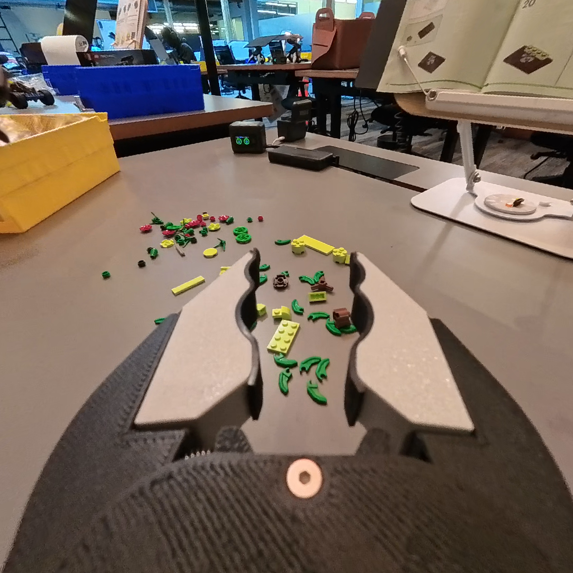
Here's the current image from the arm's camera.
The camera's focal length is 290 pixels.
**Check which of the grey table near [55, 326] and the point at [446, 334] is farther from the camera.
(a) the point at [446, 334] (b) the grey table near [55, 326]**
(b) the grey table near [55, 326]

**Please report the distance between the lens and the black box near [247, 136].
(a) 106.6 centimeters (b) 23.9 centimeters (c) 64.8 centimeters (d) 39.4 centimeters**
(c) 64.8 centimeters

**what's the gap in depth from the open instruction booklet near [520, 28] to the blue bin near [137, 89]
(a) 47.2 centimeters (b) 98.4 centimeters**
(a) 47.2 centimeters

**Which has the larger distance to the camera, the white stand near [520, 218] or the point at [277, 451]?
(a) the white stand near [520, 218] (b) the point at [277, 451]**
(a) the white stand near [520, 218]

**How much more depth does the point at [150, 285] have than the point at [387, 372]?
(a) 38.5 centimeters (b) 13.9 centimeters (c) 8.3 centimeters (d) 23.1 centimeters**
(d) 23.1 centimeters

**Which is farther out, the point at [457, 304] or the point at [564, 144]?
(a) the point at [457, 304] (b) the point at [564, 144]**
(b) the point at [564, 144]

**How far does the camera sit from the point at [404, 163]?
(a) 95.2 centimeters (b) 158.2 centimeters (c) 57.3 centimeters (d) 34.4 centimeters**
(c) 57.3 centimeters

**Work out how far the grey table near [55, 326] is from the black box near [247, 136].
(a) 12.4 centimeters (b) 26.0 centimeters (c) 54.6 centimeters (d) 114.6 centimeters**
(c) 54.6 centimeters

